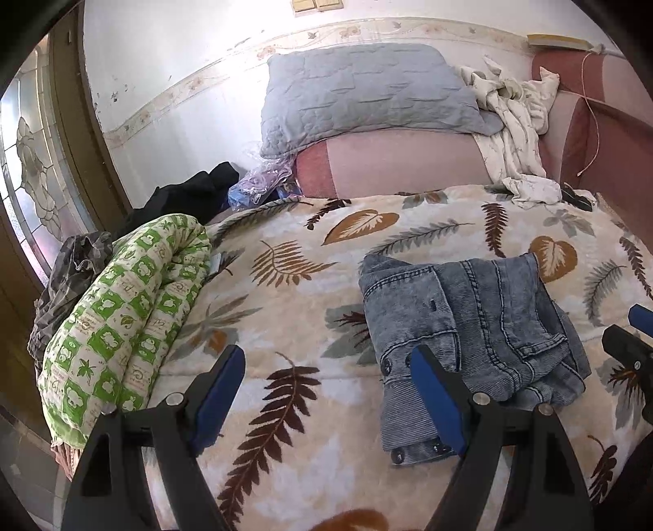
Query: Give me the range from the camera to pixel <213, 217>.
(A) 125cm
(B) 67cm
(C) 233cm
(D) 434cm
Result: B
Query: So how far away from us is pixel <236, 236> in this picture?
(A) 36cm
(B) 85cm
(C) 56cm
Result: C
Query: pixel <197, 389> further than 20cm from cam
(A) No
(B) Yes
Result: A
